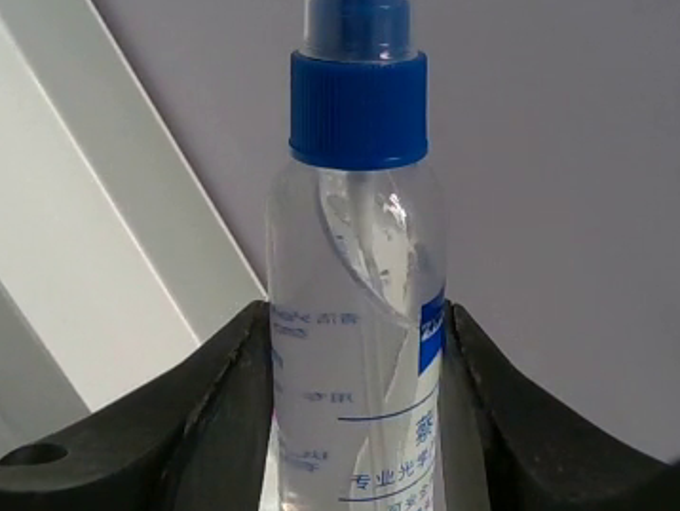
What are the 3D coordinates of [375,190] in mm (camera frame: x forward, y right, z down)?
(114, 5, -10)

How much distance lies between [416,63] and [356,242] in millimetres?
29

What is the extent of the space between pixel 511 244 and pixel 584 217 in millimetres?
22

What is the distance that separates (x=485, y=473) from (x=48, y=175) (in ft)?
0.73

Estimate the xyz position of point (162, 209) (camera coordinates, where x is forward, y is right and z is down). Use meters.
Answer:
(0.263, -0.062, -0.016)

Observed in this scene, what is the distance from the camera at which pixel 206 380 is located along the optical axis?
0.10m

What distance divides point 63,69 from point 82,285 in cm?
7.7

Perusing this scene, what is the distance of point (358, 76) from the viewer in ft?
0.36

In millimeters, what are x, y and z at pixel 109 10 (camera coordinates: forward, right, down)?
(253, -78, -83)

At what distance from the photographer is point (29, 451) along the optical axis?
3.16 inches

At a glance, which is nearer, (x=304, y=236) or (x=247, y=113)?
(x=304, y=236)

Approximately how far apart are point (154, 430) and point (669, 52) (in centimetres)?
14.4

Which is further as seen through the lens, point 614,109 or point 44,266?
point 44,266

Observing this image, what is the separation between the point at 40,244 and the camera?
25.0 cm

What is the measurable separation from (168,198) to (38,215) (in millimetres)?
42

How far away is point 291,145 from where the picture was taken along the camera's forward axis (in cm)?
11.9

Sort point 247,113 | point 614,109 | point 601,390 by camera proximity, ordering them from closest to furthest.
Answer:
point 614,109 < point 601,390 < point 247,113

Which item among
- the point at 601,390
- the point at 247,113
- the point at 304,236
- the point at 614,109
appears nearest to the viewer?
the point at 304,236

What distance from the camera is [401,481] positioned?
0.13 m

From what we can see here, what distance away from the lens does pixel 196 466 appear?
0.09 m

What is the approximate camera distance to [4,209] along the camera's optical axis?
9.67 inches

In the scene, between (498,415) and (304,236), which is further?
(304,236)

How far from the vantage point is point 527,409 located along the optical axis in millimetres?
92
